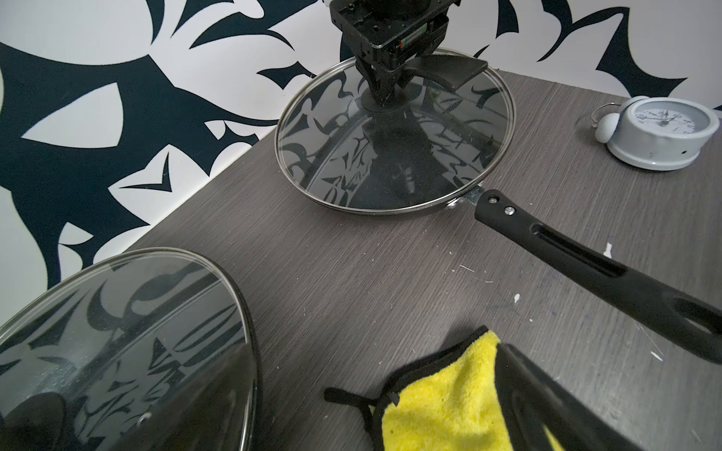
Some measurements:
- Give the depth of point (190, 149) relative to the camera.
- 18 in.
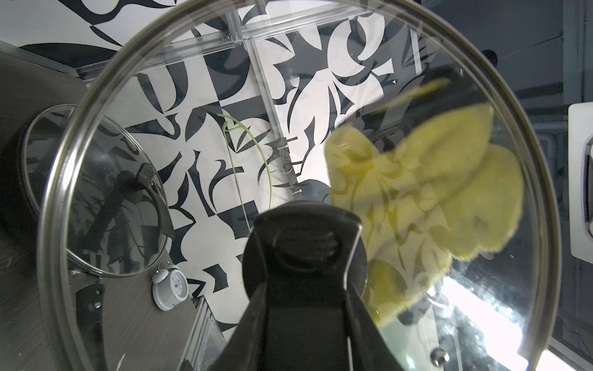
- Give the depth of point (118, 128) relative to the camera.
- 19 in.
